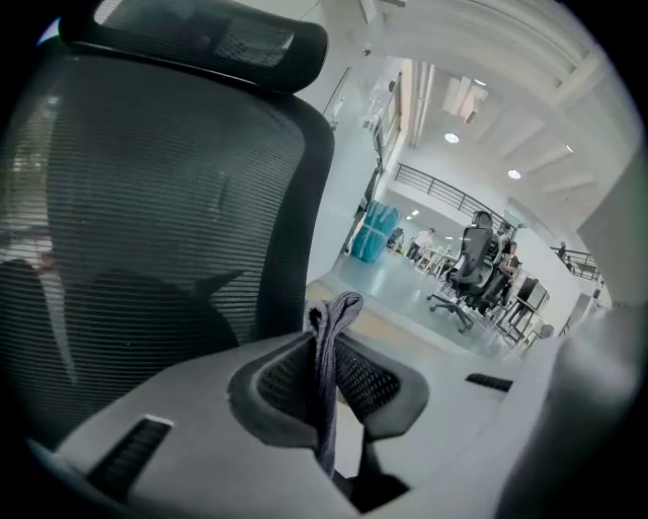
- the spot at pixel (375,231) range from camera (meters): 2.30
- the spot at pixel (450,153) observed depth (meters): 4.91
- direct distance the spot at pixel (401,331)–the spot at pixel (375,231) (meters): 1.60
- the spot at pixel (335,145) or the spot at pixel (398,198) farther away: spot at pixel (398,198)
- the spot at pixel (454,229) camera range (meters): 5.91
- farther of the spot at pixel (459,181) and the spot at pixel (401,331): spot at pixel (459,181)
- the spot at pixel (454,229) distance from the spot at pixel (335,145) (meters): 8.07
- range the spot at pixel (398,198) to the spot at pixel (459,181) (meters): 2.98
